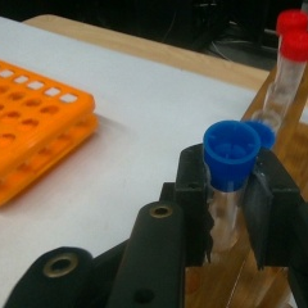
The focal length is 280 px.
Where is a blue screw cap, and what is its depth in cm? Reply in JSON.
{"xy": [230, 168], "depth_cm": 7.1}
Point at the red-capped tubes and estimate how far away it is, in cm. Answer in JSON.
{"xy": [297, 44], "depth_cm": 16.1}
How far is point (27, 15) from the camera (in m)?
1.221
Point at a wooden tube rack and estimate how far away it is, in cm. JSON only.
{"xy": [303, 145], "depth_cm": 26.8}
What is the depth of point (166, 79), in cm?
37.9
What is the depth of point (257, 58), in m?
1.769
